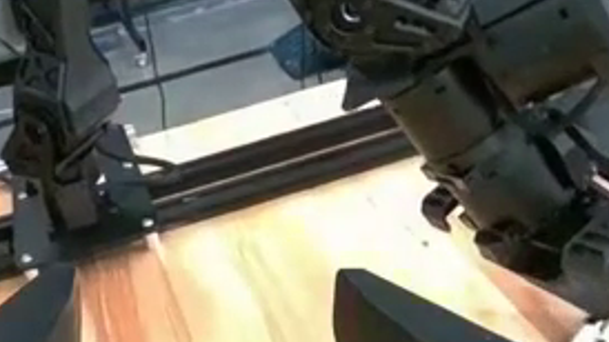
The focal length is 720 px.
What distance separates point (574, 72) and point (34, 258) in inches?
16.60

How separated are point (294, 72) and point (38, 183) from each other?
7.477 ft

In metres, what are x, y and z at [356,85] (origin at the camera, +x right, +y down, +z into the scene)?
(0.028, -0.049, 0.431)

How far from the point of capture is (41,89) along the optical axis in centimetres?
52.1

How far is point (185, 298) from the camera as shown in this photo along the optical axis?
0.548m

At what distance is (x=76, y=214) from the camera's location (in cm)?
59.2

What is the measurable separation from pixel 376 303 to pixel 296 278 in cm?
46.9

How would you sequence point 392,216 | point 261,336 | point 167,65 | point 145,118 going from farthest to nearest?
point 167,65, point 145,118, point 392,216, point 261,336

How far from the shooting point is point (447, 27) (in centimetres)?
38.6

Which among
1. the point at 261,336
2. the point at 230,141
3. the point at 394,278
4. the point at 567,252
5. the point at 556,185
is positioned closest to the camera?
the point at 567,252

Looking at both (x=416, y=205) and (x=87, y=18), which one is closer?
(x=87, y=18)

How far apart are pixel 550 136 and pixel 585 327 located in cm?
13.0

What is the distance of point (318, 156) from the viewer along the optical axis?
683mm

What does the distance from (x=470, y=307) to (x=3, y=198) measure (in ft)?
1.493

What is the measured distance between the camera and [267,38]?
317.8cm

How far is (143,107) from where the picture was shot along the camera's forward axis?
276.9 cm

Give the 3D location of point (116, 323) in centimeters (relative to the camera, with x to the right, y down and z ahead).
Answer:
(-14.3, 11.6, 53.2)

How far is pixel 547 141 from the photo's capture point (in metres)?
0.431

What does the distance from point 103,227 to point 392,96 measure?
30.0cm

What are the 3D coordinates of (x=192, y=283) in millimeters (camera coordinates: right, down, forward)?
(-89, 88, 562)

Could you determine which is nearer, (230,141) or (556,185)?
(556,185)

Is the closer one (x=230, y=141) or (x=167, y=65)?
(x=230, y=141)

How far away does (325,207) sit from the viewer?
0.633 m
